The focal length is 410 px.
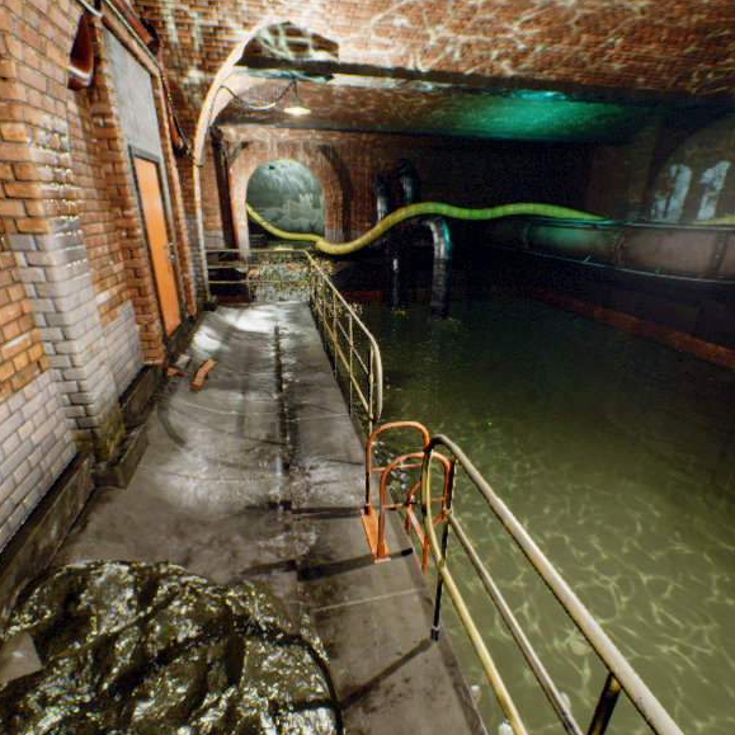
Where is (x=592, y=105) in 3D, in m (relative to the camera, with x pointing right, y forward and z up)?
(5.75, 10.43, 6.68)

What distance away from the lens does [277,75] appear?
21.9ft

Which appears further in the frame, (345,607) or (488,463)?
(488,463)

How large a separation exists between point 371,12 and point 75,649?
23.2 ft

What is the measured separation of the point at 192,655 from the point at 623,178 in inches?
732

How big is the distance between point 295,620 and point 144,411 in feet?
8.56

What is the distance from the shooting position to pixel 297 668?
6.69 feet

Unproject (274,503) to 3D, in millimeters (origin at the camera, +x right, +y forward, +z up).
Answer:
(-750, 3280, -1103)

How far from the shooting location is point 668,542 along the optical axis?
963cm

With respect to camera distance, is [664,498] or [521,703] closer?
[521,703]

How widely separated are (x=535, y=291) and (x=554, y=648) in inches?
517

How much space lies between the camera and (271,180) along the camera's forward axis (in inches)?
948

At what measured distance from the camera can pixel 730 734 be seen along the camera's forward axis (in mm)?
6277

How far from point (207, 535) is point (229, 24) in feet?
20.6

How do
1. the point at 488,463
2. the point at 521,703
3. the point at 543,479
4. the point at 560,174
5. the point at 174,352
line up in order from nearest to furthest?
the point at 174,352 < the point at 521,703 < the point at 543,479 < the point at 488,463 < the point at 560,174

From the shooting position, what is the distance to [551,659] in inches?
290

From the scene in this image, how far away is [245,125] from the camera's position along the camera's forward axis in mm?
10886

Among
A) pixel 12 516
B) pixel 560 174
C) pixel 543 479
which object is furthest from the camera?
pixel 560 174

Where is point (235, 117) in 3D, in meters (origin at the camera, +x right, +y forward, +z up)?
(-3.44, 10.69, 6.50)

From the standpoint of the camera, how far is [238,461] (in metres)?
3.77

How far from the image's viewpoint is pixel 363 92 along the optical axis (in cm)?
943

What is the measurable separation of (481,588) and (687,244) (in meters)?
8.81

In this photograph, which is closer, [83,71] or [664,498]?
[83,71]
